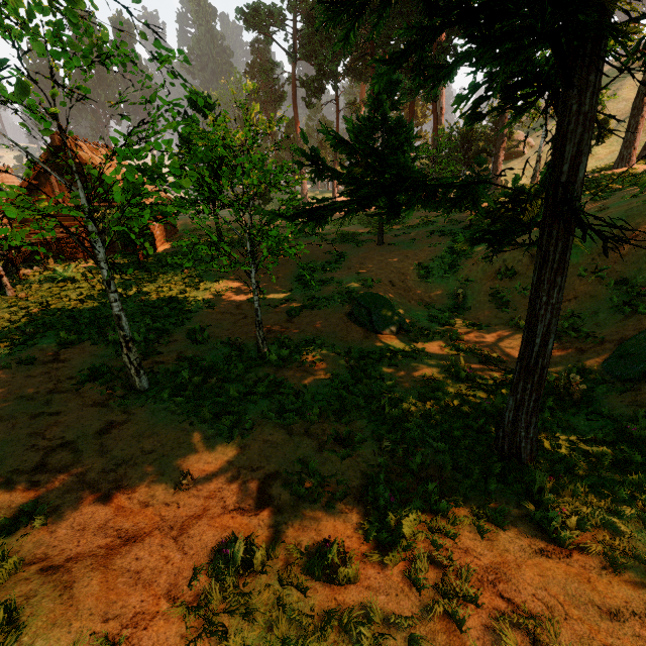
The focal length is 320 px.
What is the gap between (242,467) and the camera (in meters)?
5.77

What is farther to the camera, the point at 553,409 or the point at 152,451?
the point at 553,409

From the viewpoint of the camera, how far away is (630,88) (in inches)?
1640

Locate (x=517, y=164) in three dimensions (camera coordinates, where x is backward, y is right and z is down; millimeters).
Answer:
(-44344, 26676, -21825)

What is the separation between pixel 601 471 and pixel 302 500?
4813 mm

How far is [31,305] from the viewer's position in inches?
518

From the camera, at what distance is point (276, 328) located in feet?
37.5

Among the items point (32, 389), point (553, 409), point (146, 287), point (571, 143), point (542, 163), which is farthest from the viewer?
point (542, 163)

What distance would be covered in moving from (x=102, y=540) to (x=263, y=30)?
53290 mm

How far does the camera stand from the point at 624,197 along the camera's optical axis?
12.1 m

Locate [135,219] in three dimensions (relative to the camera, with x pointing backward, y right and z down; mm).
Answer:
(-5625, -3261, -1802)

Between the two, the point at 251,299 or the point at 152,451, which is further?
the point at 251,299

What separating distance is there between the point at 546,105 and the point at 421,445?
584 centimetres

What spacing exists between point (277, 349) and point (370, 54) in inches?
1409

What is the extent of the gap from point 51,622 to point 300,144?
162ft

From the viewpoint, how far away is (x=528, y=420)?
552cm

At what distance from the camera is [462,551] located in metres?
4.34

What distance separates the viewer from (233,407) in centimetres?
708

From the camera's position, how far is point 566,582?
382cm

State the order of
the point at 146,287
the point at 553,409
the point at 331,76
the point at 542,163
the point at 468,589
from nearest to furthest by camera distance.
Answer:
the point at 468,589, the point at 553,409, the point at 146,287, the point at 331,76, the point at 542,163

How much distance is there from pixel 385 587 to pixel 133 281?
16.9 metres

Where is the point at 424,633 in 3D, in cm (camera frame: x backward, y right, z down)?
(-348, 109, 335)

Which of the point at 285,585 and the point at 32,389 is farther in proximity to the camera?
the point at 32,389
